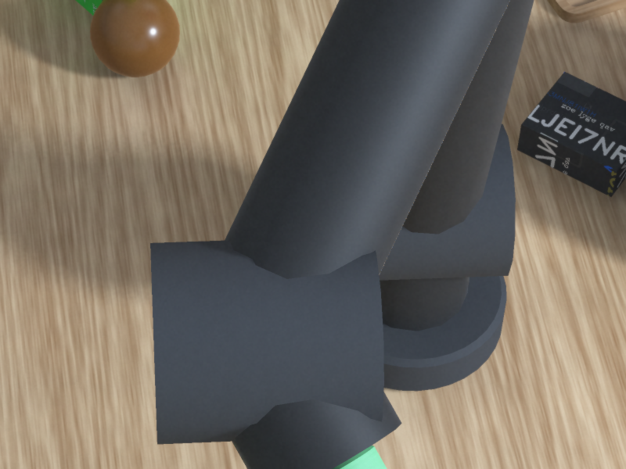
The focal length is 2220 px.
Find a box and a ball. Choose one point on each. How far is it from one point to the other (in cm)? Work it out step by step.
Box: at (579, 134), depth: about 161.3 cm
Ball: at (134, 35), depth: about 162.3 cm
Offset across the image: about 33.1 cm
Depth offset = 162.3 - 161.3 = 1.0 cm
Straight-line distance = sqrt(offset across the image^2 + depth offset^2) = sqrt(33.1^2 + 1.0^2) = 33.1 cm
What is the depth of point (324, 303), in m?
1.06
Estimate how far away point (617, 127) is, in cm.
161.8
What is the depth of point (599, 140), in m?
1.61
